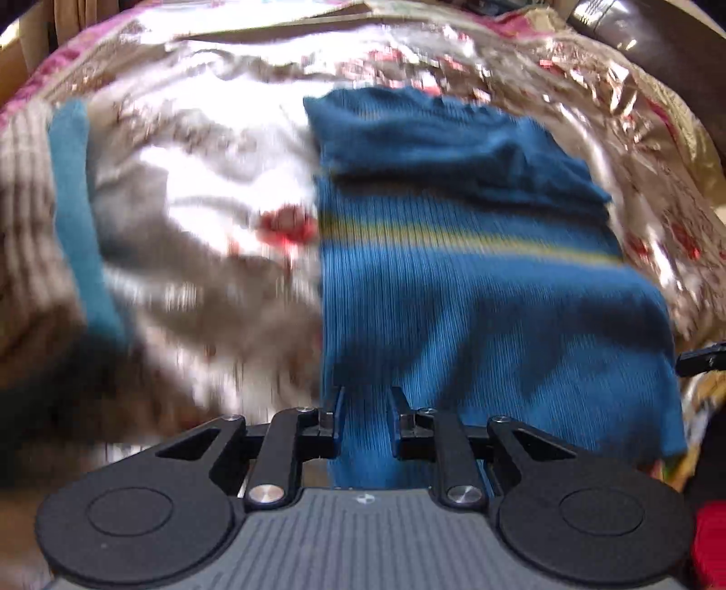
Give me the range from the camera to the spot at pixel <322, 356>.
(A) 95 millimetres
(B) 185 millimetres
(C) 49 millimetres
(B) 185 millimetres
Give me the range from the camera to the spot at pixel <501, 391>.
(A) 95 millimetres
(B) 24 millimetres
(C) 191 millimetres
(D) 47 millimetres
(C) 191 millimetres
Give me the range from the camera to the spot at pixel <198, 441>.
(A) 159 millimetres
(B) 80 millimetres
(B) 80 millimetres
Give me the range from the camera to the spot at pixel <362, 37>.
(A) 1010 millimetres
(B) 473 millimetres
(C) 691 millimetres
(B) 473 millimetres
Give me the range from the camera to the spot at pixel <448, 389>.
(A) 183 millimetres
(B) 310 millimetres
(A) 183 millimetres
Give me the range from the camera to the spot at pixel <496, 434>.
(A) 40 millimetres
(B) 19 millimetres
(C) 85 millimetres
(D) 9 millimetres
(C) 85 millimetres
